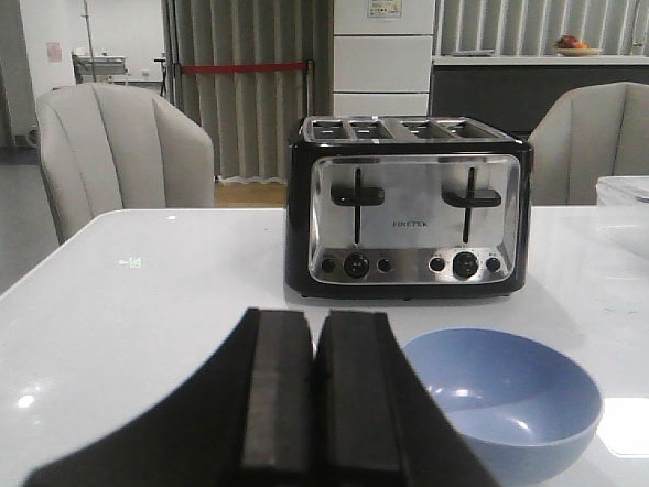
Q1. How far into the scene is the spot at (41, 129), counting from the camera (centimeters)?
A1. 137.9 centimetres

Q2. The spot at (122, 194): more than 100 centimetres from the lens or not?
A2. yes

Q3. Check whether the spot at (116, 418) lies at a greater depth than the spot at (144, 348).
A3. no

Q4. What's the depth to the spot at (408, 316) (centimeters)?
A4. 56.6 centimetres

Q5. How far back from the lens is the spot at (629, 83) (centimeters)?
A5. 165.4 centimetres

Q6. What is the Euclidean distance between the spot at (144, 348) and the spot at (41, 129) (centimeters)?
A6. 111.1 centimetres

